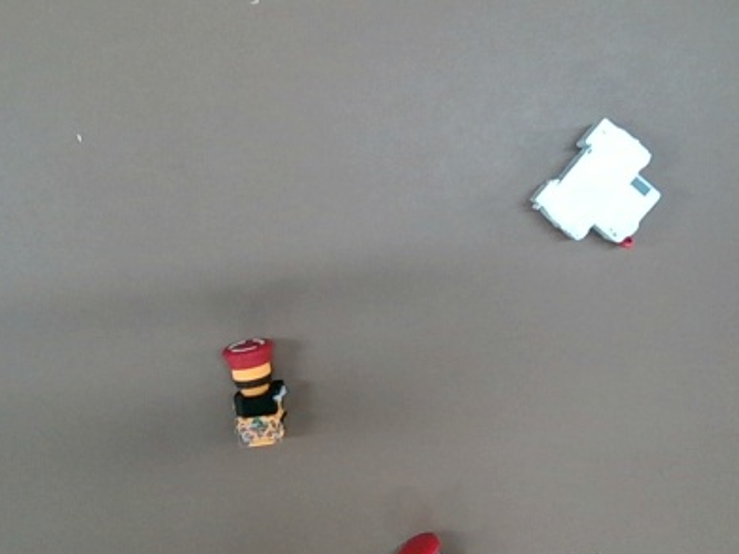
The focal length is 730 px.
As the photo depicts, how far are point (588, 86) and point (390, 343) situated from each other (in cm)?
23.9

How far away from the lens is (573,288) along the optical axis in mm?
545

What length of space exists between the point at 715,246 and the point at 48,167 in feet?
1.661

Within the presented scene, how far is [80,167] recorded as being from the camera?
56.7 cm

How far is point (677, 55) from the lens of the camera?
520 mm

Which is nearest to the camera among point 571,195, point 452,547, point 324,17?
point 571,195

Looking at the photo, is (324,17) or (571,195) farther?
(324,17)

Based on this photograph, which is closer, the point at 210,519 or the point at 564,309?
the point at 564,309

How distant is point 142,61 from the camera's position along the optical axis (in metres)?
0.554

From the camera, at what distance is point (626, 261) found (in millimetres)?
540

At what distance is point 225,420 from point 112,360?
10.1 cm

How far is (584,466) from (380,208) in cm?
25.5

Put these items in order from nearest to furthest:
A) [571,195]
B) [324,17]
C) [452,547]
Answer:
[571,195]
[324,17]
[452,547]

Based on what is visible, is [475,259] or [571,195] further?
[475,259]

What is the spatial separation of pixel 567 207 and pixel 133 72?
0.333 meters

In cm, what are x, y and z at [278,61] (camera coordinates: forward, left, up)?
(54.5, 6.6, 15.8)

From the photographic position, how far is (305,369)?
1.871ft

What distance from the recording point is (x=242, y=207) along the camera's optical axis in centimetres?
56.0

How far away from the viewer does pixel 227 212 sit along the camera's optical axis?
22.09 inches

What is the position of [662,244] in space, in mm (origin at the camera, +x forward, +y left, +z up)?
(536, -218, 24)

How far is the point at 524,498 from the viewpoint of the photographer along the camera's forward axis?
567 mm

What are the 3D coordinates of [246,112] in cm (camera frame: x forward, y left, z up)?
(55.1, 9.0, 12.1)

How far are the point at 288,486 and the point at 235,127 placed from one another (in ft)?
0.927
